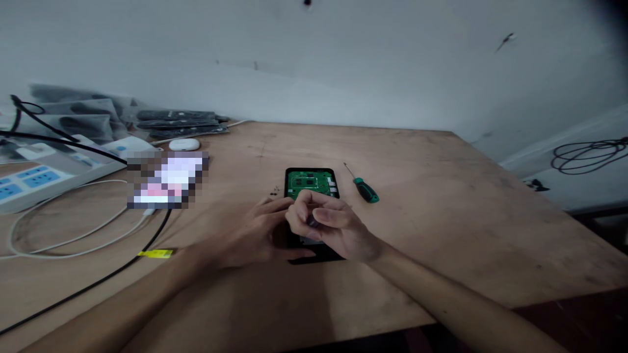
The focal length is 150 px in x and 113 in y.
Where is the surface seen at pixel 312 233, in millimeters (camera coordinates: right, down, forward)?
(0, 83, 173)

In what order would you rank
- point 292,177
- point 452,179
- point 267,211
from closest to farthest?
1. point 267,211
2. point 292,177
3. point 452,179

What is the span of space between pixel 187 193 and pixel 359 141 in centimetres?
49.1

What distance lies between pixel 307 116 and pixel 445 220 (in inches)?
20.17

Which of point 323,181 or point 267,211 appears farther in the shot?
point 323,181

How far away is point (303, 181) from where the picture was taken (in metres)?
0.339

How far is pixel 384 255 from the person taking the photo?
18.2 cm

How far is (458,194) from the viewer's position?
38.1 centimetres

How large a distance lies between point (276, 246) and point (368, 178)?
0.278 meters

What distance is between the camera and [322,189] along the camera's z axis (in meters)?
0.330

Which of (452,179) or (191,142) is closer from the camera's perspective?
(191,142)

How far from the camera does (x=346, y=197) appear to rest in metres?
0.333

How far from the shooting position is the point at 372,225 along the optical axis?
0.977 ft

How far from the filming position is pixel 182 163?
1.079 feet

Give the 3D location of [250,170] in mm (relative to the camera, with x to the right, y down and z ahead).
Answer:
(-144, -22, 353)

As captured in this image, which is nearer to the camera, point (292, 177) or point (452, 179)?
point (292, 177)

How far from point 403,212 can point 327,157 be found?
0.798ft

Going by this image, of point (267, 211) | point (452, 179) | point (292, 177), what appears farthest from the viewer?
point (452, 179)

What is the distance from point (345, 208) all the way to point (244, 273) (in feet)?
0.624

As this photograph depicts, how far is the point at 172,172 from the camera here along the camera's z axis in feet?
1.031

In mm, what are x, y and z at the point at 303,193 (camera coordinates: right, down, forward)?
(-12, 26, 193)

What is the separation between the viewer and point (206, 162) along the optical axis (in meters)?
0.363

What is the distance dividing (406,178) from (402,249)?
22.6 centimetres
